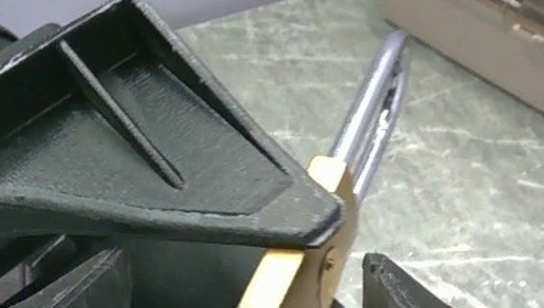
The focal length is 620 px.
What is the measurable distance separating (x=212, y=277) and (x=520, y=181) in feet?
1.488

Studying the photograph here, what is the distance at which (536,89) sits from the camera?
0.590 meters

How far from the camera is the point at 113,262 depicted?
0.429 feet

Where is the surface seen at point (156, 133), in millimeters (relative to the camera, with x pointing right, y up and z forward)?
(-29, 5, 155)

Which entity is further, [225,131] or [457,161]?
[457,161]

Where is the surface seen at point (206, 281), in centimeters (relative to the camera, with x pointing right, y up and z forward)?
(-2.1, -4.1, 19.7)

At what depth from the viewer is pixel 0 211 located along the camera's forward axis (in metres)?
0.140

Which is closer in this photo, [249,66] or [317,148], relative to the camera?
[317,148]

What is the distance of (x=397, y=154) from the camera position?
23.88 inches

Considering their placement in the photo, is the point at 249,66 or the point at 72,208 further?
the point at 249,66

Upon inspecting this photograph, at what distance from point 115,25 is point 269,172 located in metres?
0.058

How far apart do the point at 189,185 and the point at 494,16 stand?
486 millimetres

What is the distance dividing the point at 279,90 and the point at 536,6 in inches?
10.26

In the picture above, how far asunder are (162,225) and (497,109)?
1.798 feet

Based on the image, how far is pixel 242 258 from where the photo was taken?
0.654 ft

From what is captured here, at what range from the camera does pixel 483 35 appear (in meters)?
0.592

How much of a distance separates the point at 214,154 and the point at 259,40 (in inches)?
22.66

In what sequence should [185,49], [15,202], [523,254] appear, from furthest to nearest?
[523,254], [185,49], [15,202]

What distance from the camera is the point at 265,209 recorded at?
140 mm

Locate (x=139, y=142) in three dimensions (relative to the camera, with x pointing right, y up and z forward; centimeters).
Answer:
(-3.2, 0.3, 14.9)

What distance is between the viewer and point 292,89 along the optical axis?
0.666m

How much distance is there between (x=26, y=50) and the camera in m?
0.151

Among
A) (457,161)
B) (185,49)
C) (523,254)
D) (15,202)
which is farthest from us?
(457,161)
